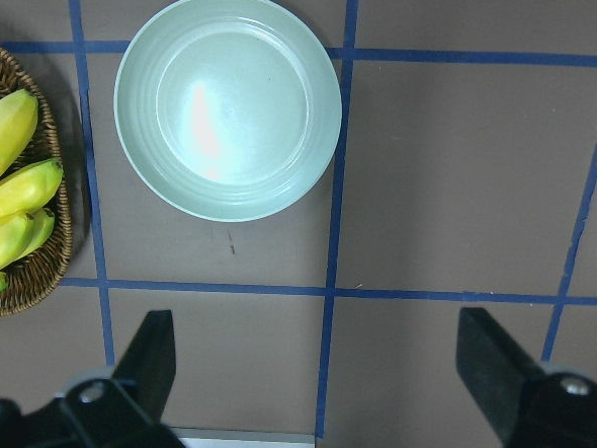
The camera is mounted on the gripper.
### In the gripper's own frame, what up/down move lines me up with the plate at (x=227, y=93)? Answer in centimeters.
Up 7.9 cm.

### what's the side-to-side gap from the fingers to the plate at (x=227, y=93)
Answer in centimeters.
Left 6.6 cm.

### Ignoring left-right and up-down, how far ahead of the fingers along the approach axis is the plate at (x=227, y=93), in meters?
0.283 m.

